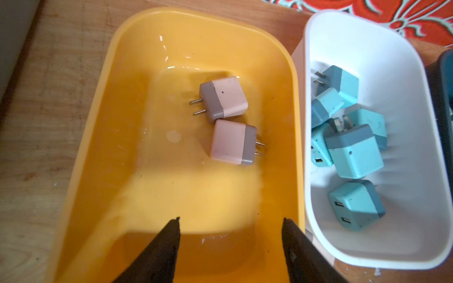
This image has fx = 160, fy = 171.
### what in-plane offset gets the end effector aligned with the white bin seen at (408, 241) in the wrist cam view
17.9 centimetres to the right; 7.1 centimetres down

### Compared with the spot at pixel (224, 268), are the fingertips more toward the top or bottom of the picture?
Top

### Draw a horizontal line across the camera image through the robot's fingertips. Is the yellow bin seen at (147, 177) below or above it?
Above

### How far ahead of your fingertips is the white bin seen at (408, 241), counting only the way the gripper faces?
Roughly 3.4 centimetres

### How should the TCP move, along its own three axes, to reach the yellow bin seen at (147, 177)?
8.6 centimetres to the left; 2.3 centimetres down; 6.8 centimetres forward

